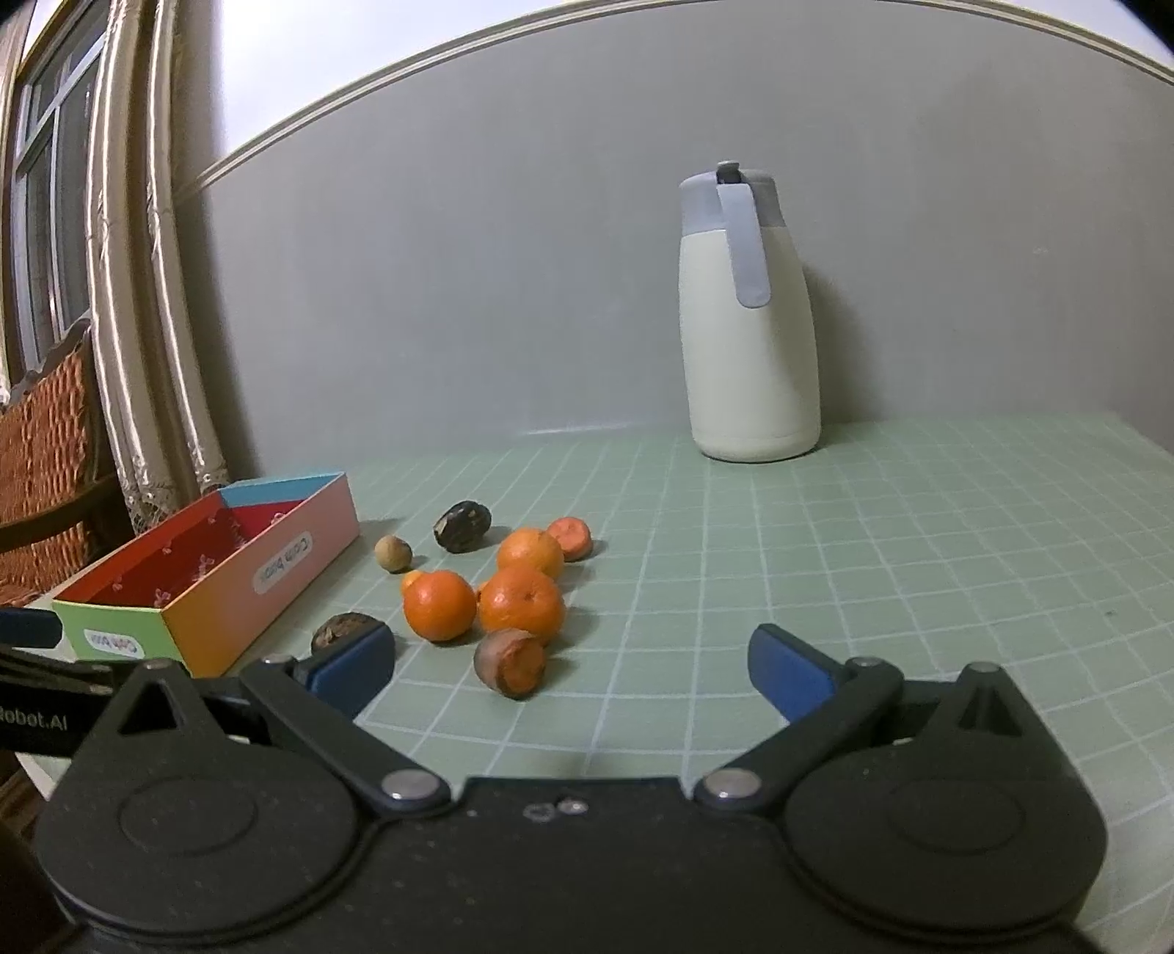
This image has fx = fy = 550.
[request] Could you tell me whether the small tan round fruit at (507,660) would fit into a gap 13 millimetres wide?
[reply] No.
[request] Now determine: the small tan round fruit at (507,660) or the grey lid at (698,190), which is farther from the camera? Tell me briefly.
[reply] The grey lid, I'd say.
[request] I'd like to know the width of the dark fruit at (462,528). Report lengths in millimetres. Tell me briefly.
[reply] About 43 millimetres, judging by the image.
